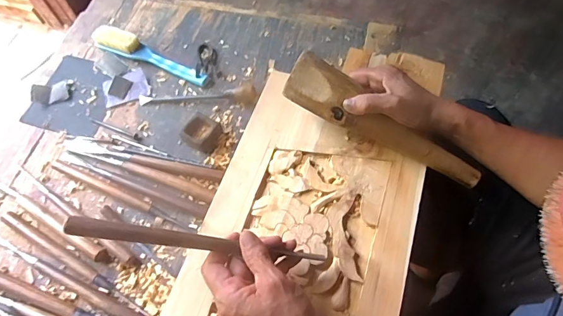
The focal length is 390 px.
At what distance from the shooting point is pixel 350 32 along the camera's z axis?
0.706 meters

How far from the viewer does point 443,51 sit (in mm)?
1302

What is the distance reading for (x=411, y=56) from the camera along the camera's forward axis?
599 millimetres

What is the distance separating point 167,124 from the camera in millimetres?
646

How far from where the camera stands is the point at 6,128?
1210mm

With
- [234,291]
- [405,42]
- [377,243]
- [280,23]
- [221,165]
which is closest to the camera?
[234,291]

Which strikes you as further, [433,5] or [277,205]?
[433,5]

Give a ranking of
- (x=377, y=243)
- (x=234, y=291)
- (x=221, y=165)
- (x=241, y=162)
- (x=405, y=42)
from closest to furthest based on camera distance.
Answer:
(x=234, y=291) < (x=377, y=243) < (x=241, y=162) < (x=221, y=165) < (x=405, y=42)

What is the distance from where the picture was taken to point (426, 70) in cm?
58.6

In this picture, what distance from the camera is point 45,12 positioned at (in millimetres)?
1418

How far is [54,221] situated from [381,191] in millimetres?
452

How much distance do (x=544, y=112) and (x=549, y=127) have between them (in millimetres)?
52

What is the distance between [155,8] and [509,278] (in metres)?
0.762

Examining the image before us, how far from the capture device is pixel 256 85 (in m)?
0.676

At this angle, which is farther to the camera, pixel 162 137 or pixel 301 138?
pixel 162 137

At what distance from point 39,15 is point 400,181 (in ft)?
4.869

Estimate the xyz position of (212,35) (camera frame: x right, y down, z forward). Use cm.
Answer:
(-12.6, -22.6, 73.0)

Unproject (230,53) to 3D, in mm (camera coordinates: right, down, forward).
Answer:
(-91, -188, 708)

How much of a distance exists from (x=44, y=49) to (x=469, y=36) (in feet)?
4.812

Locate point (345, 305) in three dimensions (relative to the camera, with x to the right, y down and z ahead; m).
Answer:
(0.074, 0.168, 0.447)

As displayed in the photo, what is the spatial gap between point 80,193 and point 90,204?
0.084ft

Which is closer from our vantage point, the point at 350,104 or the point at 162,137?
the point at 350,104

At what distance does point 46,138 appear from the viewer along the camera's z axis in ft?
2.121
